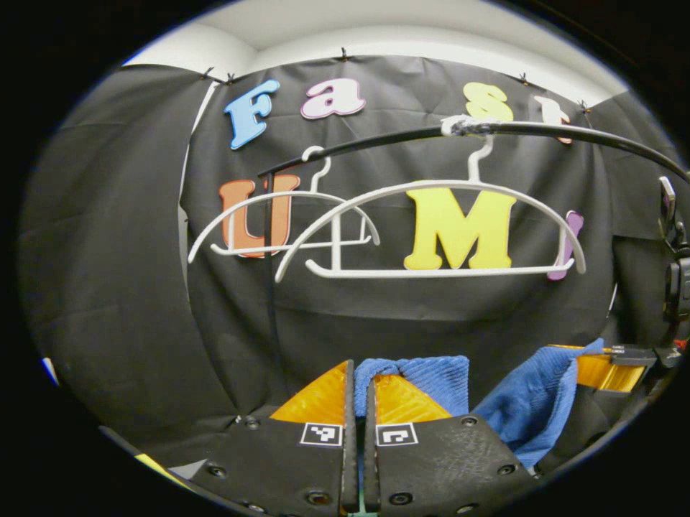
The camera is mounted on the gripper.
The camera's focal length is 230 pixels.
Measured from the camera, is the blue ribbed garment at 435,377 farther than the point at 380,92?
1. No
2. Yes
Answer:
1.
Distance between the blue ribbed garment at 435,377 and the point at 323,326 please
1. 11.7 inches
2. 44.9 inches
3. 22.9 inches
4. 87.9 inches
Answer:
3.
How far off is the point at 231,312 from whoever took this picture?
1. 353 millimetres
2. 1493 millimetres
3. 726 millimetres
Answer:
3.
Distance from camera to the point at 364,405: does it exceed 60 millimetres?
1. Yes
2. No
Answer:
1.
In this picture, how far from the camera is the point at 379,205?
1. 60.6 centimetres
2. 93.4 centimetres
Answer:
1.
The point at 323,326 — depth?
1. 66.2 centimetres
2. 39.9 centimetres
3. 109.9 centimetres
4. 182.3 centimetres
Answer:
1.
